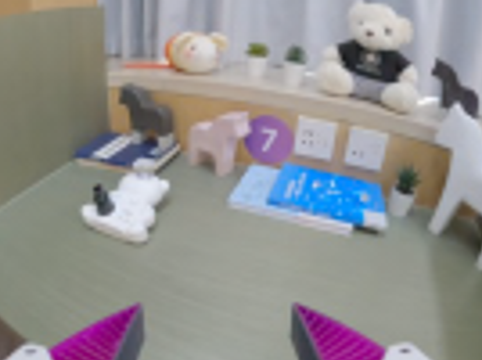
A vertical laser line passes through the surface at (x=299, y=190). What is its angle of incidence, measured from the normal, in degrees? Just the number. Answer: 1
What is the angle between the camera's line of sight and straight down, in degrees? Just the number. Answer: 62
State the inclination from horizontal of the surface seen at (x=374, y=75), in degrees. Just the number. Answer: 86
